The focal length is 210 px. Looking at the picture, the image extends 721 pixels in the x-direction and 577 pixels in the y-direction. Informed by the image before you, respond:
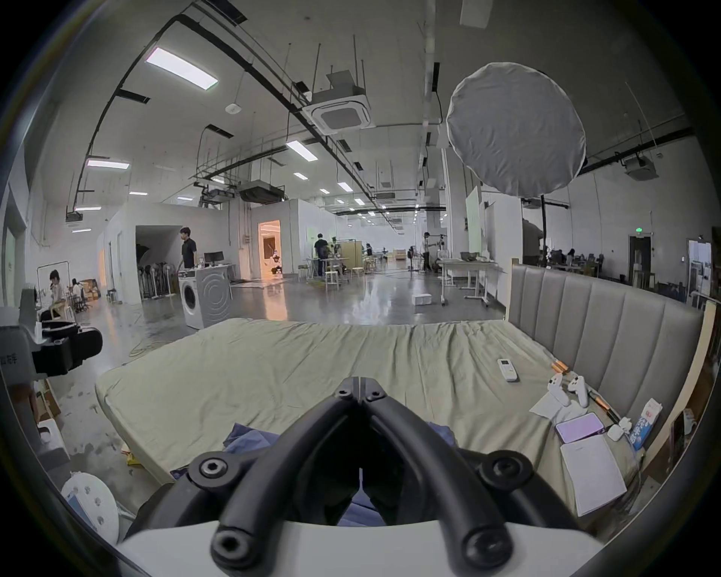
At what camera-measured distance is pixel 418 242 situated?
7222 millimetres

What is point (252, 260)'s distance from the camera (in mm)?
7300

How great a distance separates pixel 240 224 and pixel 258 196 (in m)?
1.293

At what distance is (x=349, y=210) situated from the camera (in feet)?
25.067

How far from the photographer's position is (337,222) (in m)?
7.825

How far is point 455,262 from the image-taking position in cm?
332.6

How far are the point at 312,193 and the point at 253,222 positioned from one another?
259.2 cm

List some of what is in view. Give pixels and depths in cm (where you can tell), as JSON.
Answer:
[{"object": "remote control", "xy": [507, 370], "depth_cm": 61.1}, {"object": "notebook", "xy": [593, 473]}, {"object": "headboard", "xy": [607, 323]}, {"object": "washing machine", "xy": [204, 298], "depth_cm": 231.6}, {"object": "phone", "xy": [579, 426]}]

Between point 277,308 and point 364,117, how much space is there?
373.1 centimetres

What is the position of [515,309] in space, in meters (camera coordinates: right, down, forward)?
(0.878, 0.117, 1.007)

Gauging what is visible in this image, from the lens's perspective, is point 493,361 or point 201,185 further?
point 201,185

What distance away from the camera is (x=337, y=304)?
151.07 inches

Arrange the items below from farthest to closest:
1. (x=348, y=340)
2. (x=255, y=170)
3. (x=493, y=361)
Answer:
(x=255, y=170) > (x=348, y=340) > (x=493, y=361)

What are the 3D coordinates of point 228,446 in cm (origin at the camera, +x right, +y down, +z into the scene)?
(-31.8, 37.8, 35.3)

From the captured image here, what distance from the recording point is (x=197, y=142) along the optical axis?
4.224m

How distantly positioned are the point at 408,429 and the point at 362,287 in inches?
200.19

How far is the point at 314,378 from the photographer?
708mm
